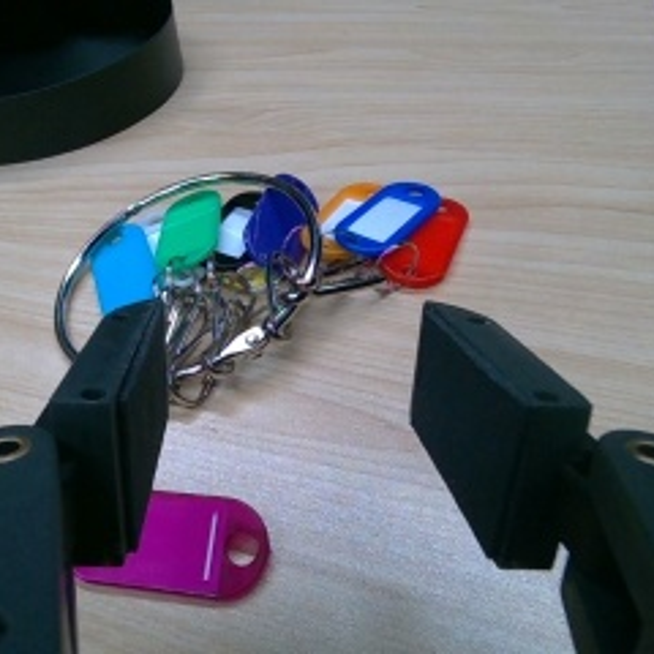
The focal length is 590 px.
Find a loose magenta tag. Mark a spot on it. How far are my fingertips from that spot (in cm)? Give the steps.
Where the fingertips would meet: at (291, 361), depth ≈ 11.2 cm
Loose magenta tag: at (194, 543), depth ≈ 12.9 cm
Ahead = object depth − fingertip depth = 12.9 − 11.2 = 1.7 cm
Right of the fingertips ≈ -2.0 cm
Down from the fingertips ≈ 4.1 cm
Total distance = √(ahead² + right² + down²) = √(1.7² + (-2.0)² + 4.1²) = 4.9 cm
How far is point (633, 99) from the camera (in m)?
0.246
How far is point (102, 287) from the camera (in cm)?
19.4
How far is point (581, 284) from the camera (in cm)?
17.7
